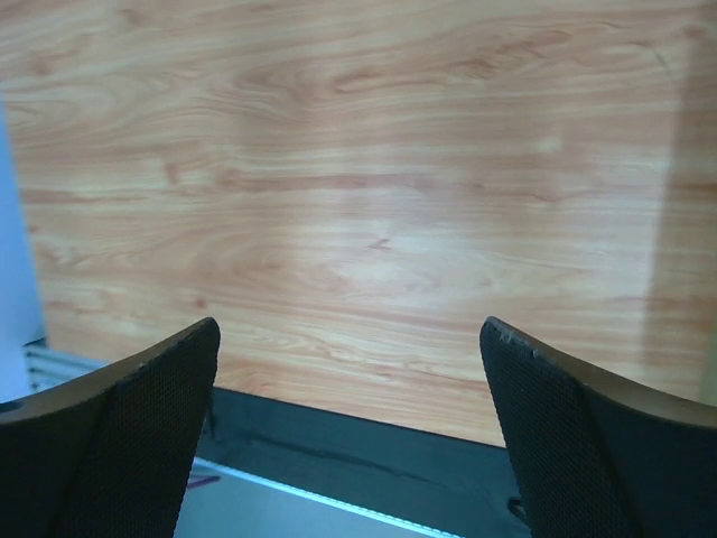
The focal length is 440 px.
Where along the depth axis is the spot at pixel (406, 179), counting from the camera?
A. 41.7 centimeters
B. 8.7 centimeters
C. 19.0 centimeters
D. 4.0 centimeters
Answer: A
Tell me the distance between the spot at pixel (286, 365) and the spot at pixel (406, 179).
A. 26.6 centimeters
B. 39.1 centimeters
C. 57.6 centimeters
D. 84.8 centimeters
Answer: A
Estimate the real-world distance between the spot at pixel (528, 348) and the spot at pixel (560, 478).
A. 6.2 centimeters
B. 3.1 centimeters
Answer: B
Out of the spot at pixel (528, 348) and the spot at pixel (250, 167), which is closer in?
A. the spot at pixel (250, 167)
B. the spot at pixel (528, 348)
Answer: B
